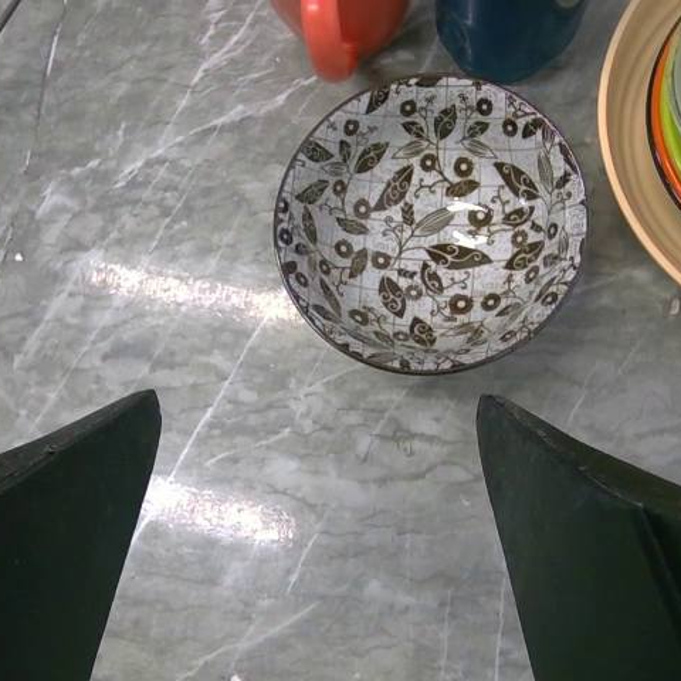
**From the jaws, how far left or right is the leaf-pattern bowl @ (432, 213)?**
0.049m right

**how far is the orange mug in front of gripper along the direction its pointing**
0.136m

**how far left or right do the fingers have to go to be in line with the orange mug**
0.008m right

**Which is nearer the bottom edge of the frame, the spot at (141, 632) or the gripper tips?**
the spot at (141, 632)

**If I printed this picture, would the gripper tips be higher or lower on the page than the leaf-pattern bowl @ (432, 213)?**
lower

